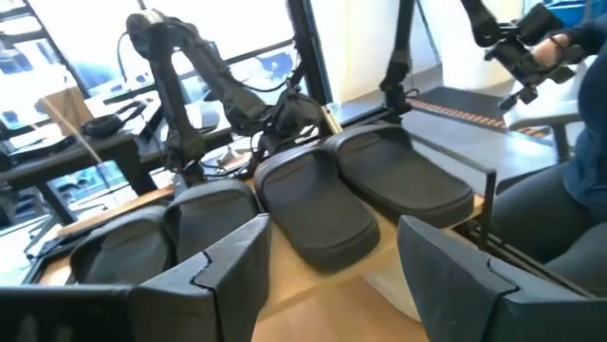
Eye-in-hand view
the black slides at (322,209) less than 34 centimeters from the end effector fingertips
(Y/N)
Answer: Y
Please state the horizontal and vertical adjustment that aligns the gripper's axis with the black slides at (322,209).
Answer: right by 0.6 centimeters, down by 8.1 centimeters
